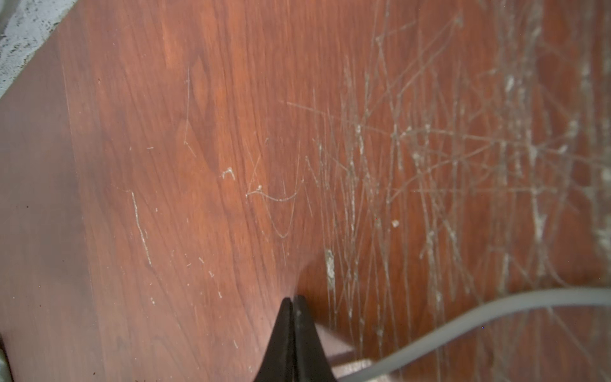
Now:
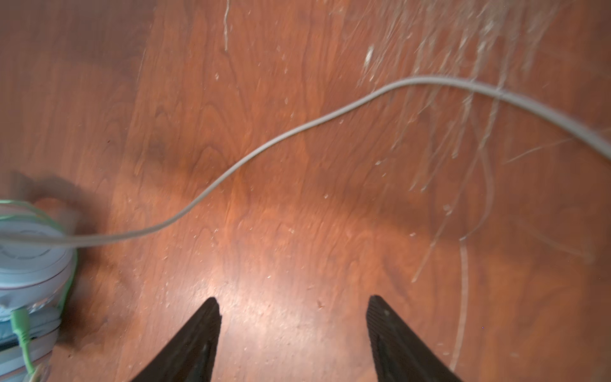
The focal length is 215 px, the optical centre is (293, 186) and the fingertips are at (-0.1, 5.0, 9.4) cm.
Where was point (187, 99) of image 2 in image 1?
[136, 330]
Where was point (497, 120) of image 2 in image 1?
out of view
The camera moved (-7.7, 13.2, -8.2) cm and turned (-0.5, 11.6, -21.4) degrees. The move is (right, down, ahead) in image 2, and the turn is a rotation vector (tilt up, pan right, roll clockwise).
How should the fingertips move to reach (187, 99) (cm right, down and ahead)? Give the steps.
Same point in image 1: (136, 330)
Lens distortion: small
With the camera's turn undone = (136, 330) rotated by (0.5, -11.6, 21.4) degrees = (2, 269)
Shift in x = 2 - 187 = -185 px
Pixels from centre = 2 - 293 = -291 px
Depth = (focal length * move right - pixels from centre * move ahead) / shift = (215 * (-7.7) - (-291) * (-8.2)) / (-185) = (-1655.5 - 2386.2) / (-185) = -4041.7 / (-185) = 21.8 cm
Right of the camera ≈ -10.7 cm
Down from the camera ≈ -8.3 cm
From the fingertips = (right, down, depth) - fingertips = (-10.7, -8.3, 21.8) - (-0.1, 5.0, 9.4) = (-10.6, -13.3, 12.4) cm
If I closed now, would that point be between the fingertips? no
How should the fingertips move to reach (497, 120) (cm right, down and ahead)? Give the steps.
Same point in image 1: out of view, so can't triangulate
Depth by eye ≈ 14.8 cm
Right of the camera ≈ 14.2 cm
Down from the camera ≈ -4.3 cm
From the fingertips = (right, down, depth) - fingertips = (14.2, -4.3, 14.8) - (-0.1, 5.0, 9.4) = (14.3, -9.3, 5.4) cm
If I closed now, would that point be between the fingertips? no
